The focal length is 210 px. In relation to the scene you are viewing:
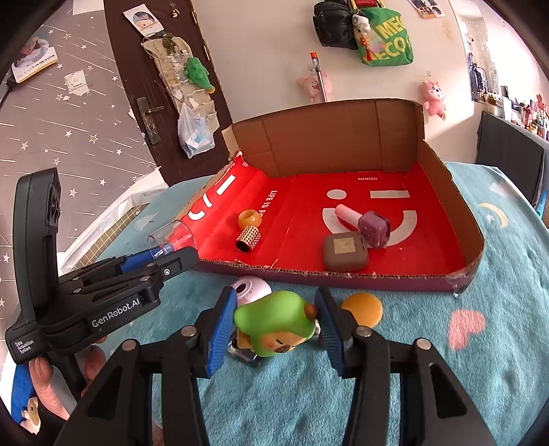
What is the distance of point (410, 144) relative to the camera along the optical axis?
28.4cm

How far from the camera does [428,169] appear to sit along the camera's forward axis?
242 mm

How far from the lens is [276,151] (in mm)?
394

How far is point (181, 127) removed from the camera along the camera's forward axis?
0.92 m

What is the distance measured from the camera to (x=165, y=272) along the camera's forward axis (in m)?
0.14

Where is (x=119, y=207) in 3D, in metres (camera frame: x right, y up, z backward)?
(-0.592, 0.118, -0.637)

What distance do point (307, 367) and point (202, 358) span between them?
0.403ft

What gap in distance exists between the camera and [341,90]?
1.02m

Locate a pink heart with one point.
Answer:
[467, 328]

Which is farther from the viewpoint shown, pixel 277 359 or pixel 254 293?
pixel 254 293

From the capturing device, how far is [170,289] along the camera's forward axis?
269 mm

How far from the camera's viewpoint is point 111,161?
57.8 centimetres

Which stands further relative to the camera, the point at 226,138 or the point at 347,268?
the point at 226,138

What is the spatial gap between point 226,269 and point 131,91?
3.298ft

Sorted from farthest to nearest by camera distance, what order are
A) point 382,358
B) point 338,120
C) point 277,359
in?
point 338,120 > point 277,359 > point 382,358

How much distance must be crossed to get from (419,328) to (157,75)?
1.31 meters

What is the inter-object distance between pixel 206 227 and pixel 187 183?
37.9cm

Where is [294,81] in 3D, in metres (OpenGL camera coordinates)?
(0.122, 1.005, -1.071)
